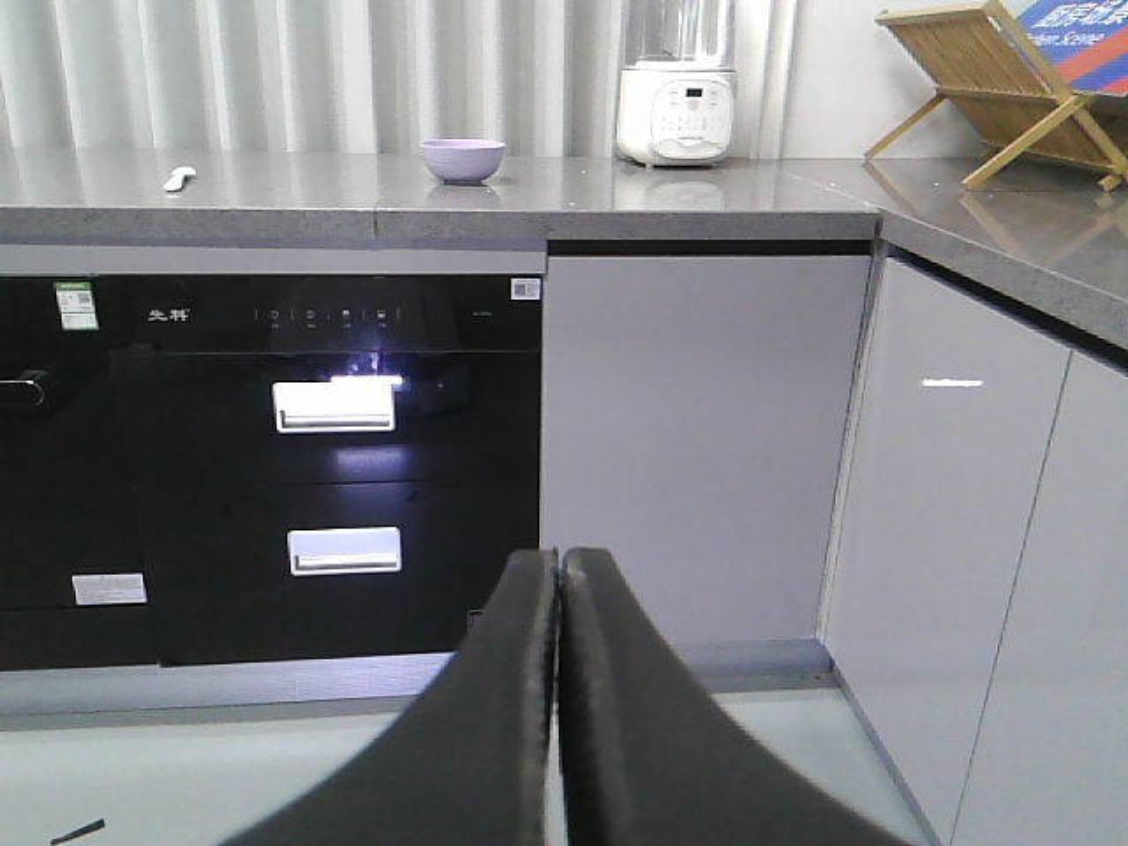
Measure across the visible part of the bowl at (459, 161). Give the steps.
True span ≈ 11.6 cm
Edges: (423, 161), (499, 161)
Span in the image = 499 - 423 = 76 px
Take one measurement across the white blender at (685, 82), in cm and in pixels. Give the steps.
True span ≈ 19.9 cm
Edges: (621, 82), (735, 82)
Span in the image = 735 - 621 = 114 px
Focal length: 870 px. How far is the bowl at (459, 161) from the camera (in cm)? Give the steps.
Distance from the camera = focal length · true span / span in the image = 870 · 11.6 / 76 = 132.8 cm
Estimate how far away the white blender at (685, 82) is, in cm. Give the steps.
Distance from the camera = focal length · true span / span in the image = 870 · 19.9 / 114 = 151.9 cm
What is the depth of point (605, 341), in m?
1.25
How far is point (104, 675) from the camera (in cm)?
137.0
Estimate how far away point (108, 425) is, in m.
1.20
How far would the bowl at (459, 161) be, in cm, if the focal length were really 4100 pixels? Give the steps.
Distance from the camera = focal length · true span / span in the image = 4100 · 11.6 / 76 = 625.8 cm
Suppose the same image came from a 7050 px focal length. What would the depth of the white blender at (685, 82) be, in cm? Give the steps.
Distance from the camera = focal length · true span / span in the image = 7050 · 19.9 / 114 = 1230.7 cm
